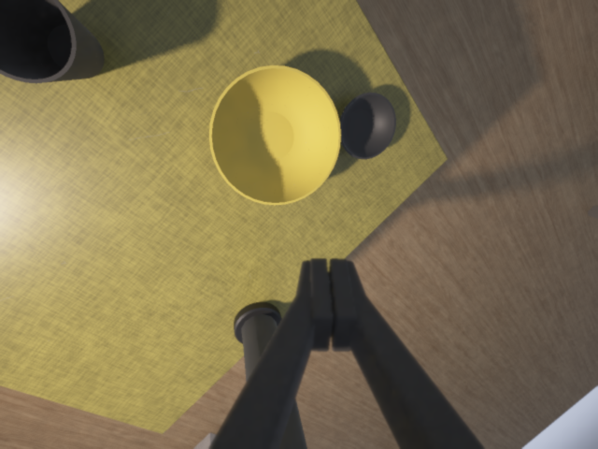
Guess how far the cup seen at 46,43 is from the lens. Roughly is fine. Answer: 1 ft
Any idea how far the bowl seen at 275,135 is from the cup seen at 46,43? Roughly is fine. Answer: 1 ft
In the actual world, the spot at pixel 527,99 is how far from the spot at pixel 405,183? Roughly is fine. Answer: 5 ft
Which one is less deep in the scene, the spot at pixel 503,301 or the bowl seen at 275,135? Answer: The bowl seen at 275,135
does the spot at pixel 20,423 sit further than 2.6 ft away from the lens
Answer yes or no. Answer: Yes
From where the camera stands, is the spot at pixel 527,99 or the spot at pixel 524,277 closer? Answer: The spot at pixel 527,99
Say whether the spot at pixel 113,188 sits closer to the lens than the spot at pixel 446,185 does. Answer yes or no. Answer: Yes
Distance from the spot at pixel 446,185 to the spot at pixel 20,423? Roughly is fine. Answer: 8 ft
